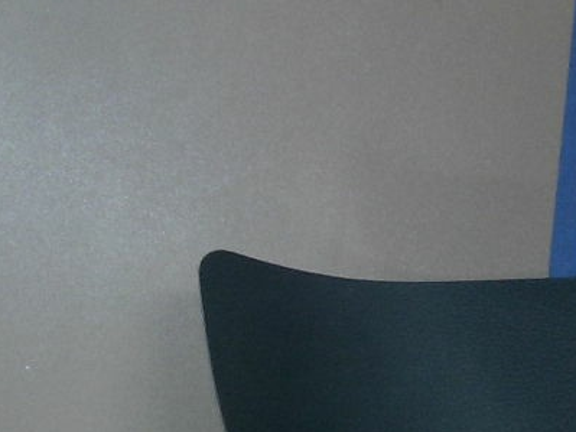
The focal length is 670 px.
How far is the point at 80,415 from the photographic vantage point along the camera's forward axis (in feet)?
0.729

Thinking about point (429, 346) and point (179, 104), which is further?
point (179, 104)

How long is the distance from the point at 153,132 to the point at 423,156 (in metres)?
0.094

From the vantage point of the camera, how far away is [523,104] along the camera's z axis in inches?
8.98

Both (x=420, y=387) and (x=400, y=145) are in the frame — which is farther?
(x=400, y=145)

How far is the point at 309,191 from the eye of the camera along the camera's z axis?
0.754 ft

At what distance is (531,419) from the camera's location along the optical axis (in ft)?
0.657

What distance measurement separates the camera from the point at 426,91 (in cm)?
23.3

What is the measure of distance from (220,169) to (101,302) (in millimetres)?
61

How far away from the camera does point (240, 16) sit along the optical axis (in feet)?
0.800

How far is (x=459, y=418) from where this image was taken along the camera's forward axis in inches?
7.93

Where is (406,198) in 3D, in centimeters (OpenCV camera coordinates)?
(4.0, -0.6, 22.6)

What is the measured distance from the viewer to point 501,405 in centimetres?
20.2

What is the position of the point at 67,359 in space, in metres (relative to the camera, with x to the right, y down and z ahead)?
(-0.076, 0.049, 0.226)

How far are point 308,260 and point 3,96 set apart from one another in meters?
0.125

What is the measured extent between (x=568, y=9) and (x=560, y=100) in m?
0.032

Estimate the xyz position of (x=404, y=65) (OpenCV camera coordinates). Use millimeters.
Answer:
(41, -52, 236)

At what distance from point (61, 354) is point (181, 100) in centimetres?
9.8

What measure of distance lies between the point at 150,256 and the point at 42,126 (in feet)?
0.203

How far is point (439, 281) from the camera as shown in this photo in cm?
21.8

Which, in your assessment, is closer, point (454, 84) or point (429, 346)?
point (429, 346)
